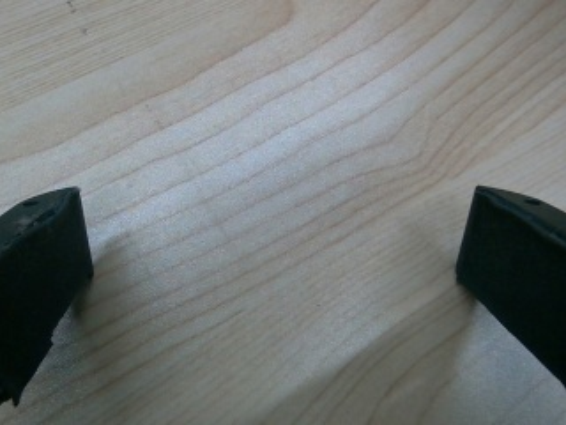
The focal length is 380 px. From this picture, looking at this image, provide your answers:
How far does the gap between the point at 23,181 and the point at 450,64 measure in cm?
13.2

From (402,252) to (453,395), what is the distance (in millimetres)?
34

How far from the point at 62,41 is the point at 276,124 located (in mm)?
74

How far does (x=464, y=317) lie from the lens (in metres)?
0.095

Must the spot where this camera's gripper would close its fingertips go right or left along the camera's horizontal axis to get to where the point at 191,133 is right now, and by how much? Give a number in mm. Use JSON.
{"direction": "left", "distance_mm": 26}

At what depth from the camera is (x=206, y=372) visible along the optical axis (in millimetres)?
84

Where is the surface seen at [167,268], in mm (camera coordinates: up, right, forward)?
(-14, -28, 92)

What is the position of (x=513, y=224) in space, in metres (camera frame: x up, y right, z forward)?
(-0.002, 0.042, 0.074)

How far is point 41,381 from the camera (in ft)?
0.258

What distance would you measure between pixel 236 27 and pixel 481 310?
0.357ft

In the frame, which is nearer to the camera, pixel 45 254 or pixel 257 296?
pixel 45 254

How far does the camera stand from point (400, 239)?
0.101 meters

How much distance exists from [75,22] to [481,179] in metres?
0.134

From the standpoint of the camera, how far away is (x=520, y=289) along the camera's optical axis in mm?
73

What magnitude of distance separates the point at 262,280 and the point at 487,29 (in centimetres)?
11.5

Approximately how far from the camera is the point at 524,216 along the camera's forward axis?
7.2cm

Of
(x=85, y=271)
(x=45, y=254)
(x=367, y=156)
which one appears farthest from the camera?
(x=367, y=156)

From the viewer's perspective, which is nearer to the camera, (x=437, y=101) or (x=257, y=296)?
(x=257, y=296)

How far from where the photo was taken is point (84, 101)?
0.352 ft

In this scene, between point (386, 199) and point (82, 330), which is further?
point (386, 199)

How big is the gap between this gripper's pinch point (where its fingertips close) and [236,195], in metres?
0.020

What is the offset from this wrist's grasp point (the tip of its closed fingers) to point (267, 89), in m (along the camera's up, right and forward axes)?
(0.044, -0.004, 0.003)

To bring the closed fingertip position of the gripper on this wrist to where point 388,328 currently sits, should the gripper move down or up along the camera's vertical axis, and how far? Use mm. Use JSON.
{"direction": "down", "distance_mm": 21}

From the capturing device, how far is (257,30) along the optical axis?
0.409ft

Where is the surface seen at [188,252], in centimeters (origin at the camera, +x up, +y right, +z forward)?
(-1.0, -2.4, 9.4)

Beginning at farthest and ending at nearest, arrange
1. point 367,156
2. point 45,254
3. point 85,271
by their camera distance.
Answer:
1. point 367,156
2. point 85,271
3. point 45,254

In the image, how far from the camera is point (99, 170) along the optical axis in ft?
0.326
